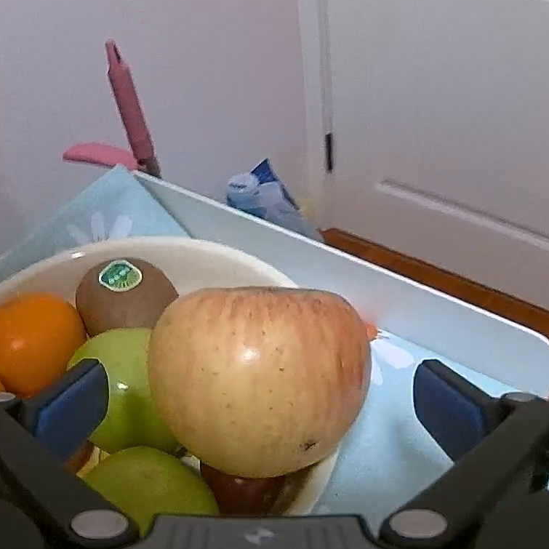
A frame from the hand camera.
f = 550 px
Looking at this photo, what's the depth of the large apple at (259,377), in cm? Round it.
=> ~15 centimetres
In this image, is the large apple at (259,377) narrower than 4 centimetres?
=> No
